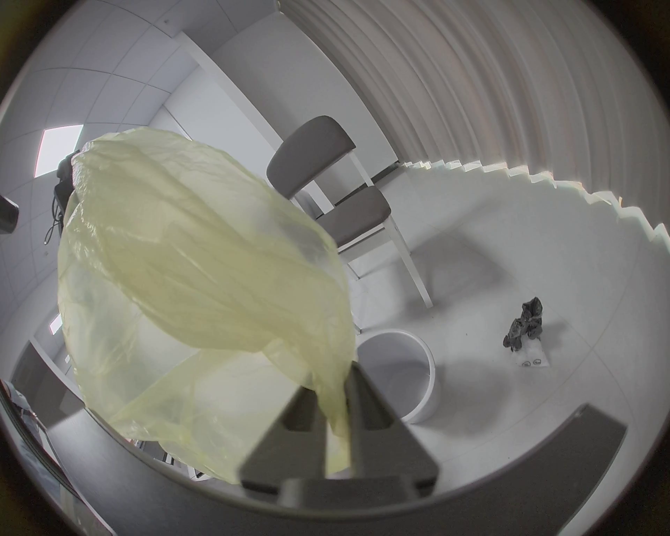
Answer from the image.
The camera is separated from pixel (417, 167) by 73.4 in.
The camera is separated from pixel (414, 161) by 73.4 in.
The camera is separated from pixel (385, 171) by 89.8 in.
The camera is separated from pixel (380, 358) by 18.9 in.
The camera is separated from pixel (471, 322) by 19.8 in.
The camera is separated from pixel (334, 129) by 23.7 in.
